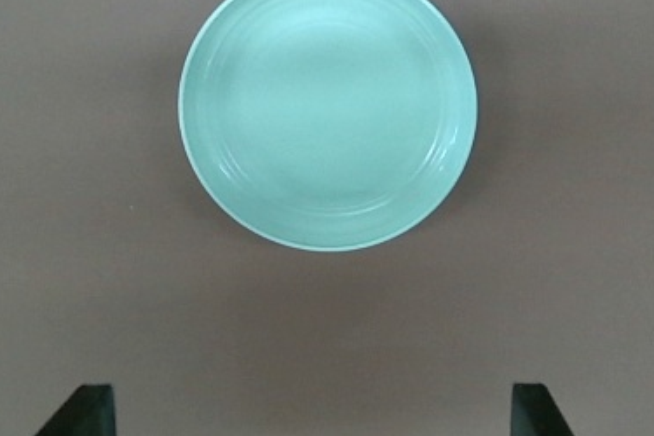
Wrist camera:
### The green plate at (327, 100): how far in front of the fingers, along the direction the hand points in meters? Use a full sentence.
The fingertips would come level with the green plate at (327, 100) after a forward move of 0.306 metres.

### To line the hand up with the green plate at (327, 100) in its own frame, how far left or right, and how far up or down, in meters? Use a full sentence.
To center the green plate at (327, 100) on the tool axis, the gripper moves 0.011 metres to the left and 0.065 metres up.

